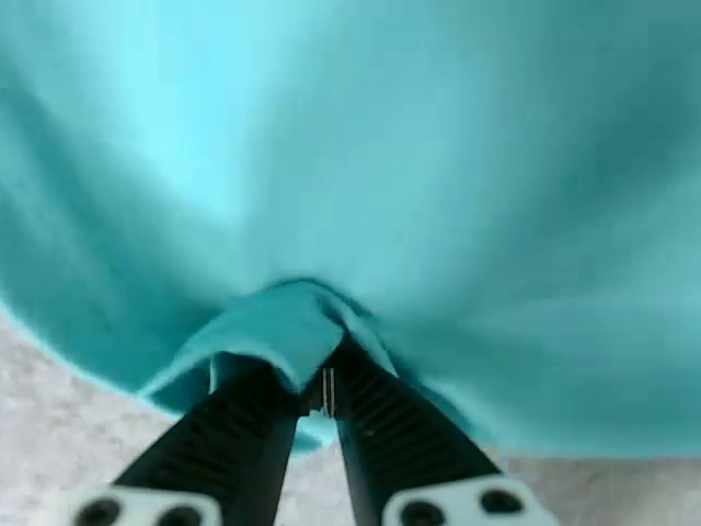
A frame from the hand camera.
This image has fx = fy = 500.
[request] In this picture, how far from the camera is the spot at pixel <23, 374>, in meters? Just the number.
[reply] 0.126
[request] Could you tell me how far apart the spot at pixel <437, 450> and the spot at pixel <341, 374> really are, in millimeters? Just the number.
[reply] 29
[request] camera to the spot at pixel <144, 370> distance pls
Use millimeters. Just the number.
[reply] 113
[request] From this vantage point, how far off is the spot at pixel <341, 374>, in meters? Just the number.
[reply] 0.111
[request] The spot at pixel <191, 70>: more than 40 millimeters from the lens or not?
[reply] yes
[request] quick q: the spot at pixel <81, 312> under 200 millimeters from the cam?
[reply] yes
